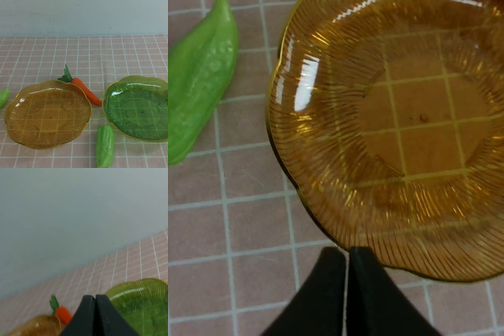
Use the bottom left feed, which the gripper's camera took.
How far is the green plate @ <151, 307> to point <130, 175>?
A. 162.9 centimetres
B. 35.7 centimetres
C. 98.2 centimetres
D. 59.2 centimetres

B

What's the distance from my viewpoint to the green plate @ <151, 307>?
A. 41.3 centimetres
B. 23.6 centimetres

A

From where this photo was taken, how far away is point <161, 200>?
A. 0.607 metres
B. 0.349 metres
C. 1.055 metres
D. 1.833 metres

A

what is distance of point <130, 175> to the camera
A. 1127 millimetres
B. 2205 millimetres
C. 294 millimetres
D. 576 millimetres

D

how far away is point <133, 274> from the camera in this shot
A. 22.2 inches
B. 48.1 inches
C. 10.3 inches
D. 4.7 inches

A

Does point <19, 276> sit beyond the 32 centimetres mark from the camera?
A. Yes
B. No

A

